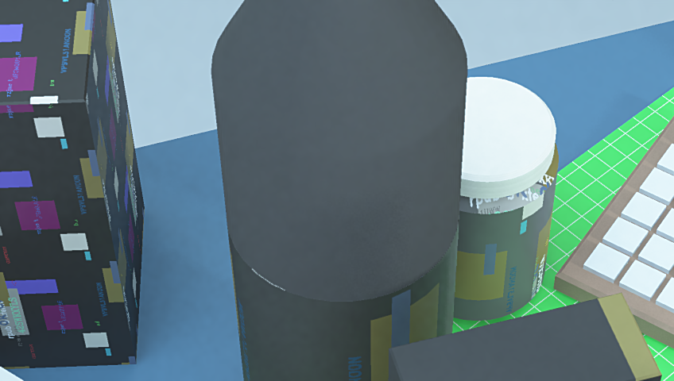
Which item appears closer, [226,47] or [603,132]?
[226,47]

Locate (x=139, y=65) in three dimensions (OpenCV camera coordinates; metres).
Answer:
(-0.235, -0.149, 1.978)

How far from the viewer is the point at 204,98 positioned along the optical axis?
1.94 m

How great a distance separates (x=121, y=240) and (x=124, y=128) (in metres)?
0.06

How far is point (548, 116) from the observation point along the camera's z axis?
0.73m

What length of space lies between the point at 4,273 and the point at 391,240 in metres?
0.21

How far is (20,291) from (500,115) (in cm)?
22.4

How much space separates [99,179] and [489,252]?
0.587ft

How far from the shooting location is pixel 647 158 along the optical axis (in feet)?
2.72

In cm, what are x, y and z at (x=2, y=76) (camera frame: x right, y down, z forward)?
(-13.0, -4.4, 64.6)

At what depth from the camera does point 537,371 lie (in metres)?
0.56

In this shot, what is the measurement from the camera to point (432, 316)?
2.079 ft

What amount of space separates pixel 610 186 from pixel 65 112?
1.026ft

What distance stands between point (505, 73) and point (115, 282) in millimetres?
271

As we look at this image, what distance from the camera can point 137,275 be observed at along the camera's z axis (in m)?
0.79

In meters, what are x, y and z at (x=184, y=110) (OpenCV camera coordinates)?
(-0.177, -0.093, 1.928)

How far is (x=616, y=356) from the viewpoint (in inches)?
22.36

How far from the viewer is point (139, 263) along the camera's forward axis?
0.80 metres

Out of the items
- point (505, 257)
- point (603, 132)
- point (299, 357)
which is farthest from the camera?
point (603, 132)

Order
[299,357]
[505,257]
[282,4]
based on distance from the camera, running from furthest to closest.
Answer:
[505,257], [299,357], [282,4]

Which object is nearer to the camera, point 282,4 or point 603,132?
point 282,4

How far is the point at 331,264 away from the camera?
584 mm
